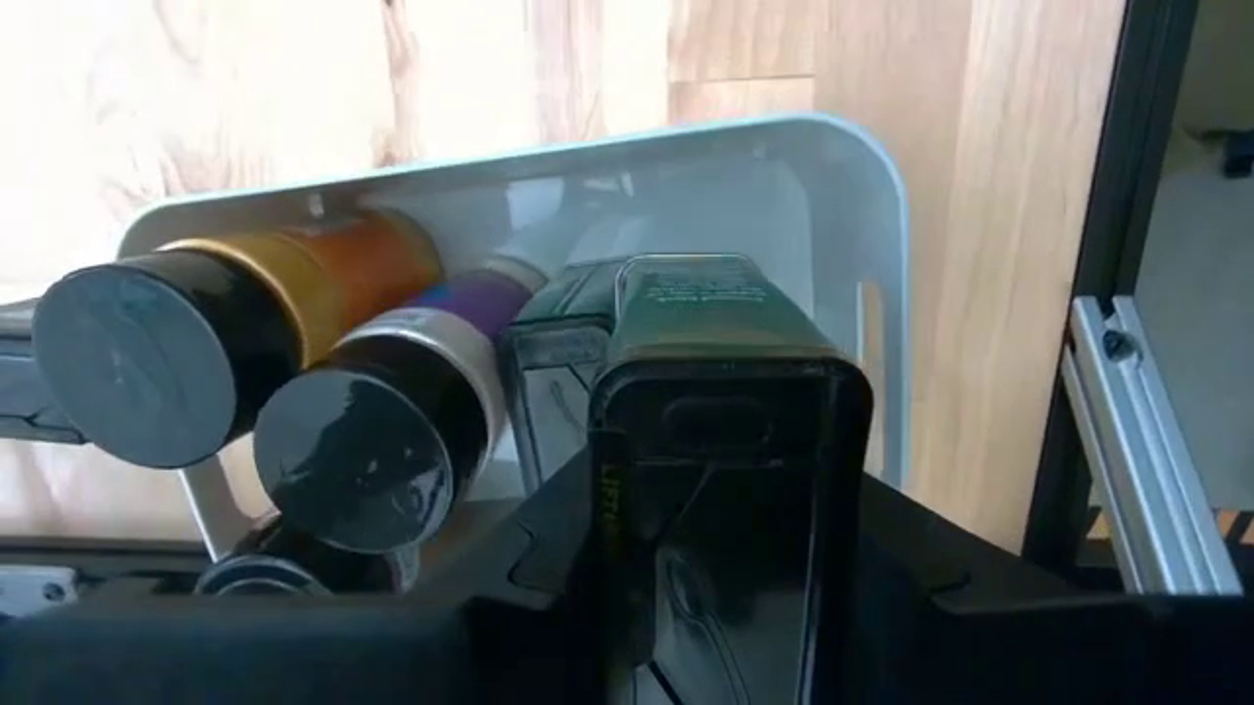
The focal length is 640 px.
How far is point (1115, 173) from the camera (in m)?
0.200
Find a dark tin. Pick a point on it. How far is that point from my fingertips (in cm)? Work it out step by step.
Where the fingertips would meet: at (690, 469), depth ≈ 11.0 cm
Dark tin: at (729, 412), depth ≈ 7.3 cm
Forward = object depth - fingertip depth = 7.3 - 11.0 = -3.7 cm
Right of the fingertips ≈ 0.1 cm
Down from the fingertips ≈ -1.3 cm
Distance = sqrt(forward^2 + right^2 + down^2) = sqrt((-3.7)^2 + 0.1^2 + (-1.3)^2) = 3.9 cm
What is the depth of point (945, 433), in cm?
23.5
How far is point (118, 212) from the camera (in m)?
0.238
